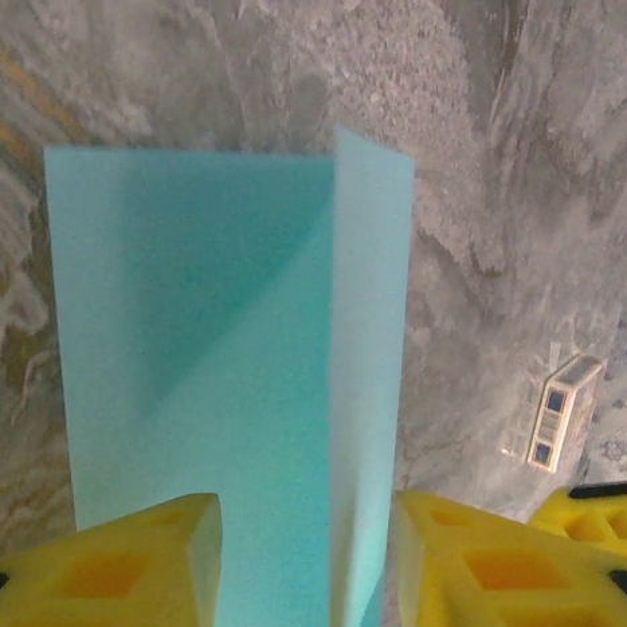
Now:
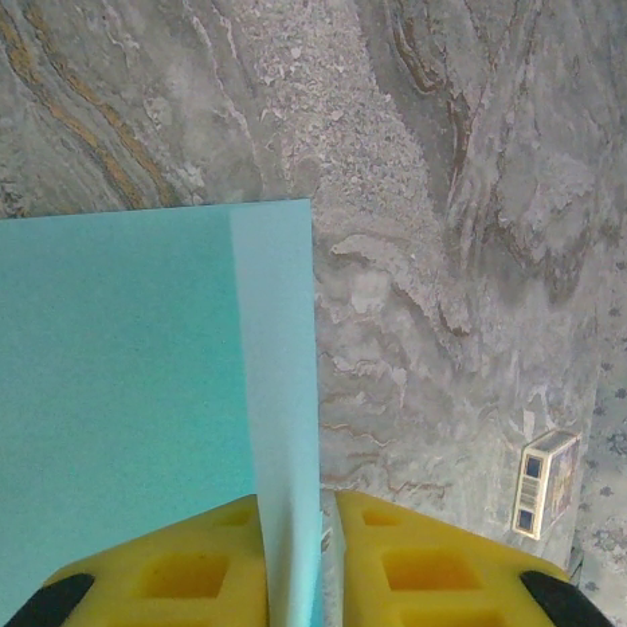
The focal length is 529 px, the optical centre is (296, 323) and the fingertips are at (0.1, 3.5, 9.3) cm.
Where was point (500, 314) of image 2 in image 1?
[537, 244]
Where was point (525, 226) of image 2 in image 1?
[575, 134]
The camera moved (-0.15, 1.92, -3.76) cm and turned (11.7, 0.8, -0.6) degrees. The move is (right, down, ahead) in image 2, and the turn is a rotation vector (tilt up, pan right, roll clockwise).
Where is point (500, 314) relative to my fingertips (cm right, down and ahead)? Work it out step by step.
Match in image 1: (537, 244)
Lens distortion: small
With the camera's turn undone = (537, 244) rotated by (-11.7, -0.8, 0.6) degrees = (526, 355)
Shift in y = 355 - 314 = 41 px
Pixels from centre = 355 - 323 = 32 px
Depth = (focal length * move down - pixels from centre * move ahead) / shift = (529 * 1.92 - 32 * (-3.76)) / 41 = (1015.68 - (-120.32)) / 41 = 1136 / 41 = 27.7 cm
Right of the camera = (x - centre x) * depth / focal length = (500 - 296) * 27.7 / 529 = 10.7 cm
Down from the camera = (y - centre y) * depth / focal length = (314 - 323) * 27.7 / 529 = -0.5 cm
Offset = (right, down, depth) - fingertips = (10.7, -0.5, 27.7) - (0.1, 3.5, 9.3) = (10.6, -4.0, 18.4) cm
If I closed now, would that point be between the fingertips? no
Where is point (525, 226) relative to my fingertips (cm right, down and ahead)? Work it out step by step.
Match in image 1: (575, 134)
Lens distortion: small
With the camera's turn undone = (575, 134) rotated by (-11.7, -0.8, 0.6) degrees = (554, 253)
Shift in x = 554 - 525 = 29 px
Pixels from centre = 554 - 296 = 258 px
Depth = (focal length * move right - pixels from centre * move ahead) / shift = (529 * (-0.15) - 258 * (-3.76)) / 29 = (-79.35 - (-970.08)) / 29 = 890.73 / 29 = 30.7 cm
Right of the camera = (x - centre x) * depth / focal length = (525 - 296) * 30.7 / 529 = 13.3 cm
Down from the camera = (y - centre y) * depth / focal length = (226 - 323) * 30.7 / 529 = -5.6 cm
Offset = (right, down, depth) - fingertips = (13.3, -5.6, 30.7) - (0.1, 3.5, 9.3) = (13.2, -9.1, 21.4) cm
If I closed now, would that point be between the fingertips? no
